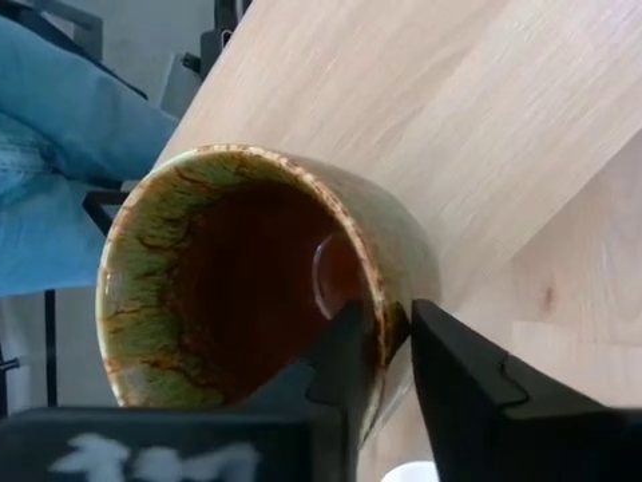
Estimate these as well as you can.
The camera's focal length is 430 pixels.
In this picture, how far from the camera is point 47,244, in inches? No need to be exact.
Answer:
Point 47,244 is at a depth of 22 in.
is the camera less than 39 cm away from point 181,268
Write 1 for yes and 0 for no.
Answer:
1
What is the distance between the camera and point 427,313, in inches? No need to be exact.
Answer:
From the lens, point 427,313 is about 4 in away.
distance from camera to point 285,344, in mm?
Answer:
The z-distance from the camera to point 285,344 is 187 mm.
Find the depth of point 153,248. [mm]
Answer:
The distance between the lens and point 153,248 is 153 mm.
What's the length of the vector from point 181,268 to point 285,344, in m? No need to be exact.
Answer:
The segment joining point 181,268 and point 285,344 has a length of 0.06 m.
